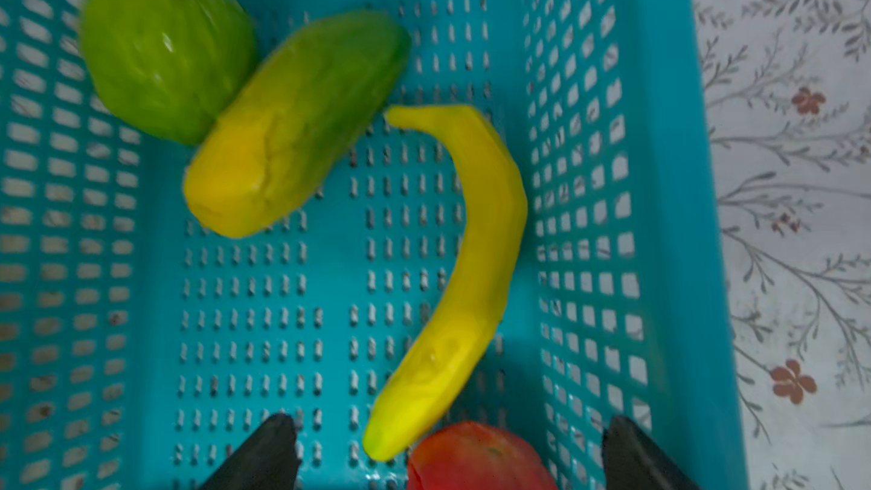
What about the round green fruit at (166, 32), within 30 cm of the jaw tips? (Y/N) Y
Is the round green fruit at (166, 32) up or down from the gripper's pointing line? up
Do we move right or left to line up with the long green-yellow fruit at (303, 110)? left
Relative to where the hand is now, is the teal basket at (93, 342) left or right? left
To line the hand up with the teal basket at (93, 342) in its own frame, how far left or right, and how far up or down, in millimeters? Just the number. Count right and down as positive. (-159, 46)
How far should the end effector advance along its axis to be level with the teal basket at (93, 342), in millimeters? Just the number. 78
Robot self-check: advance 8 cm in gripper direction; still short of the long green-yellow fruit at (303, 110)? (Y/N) Y
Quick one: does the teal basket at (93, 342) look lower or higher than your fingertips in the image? higher
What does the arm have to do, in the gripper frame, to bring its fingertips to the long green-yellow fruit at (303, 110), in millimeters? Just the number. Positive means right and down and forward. (-60, -45, 110)
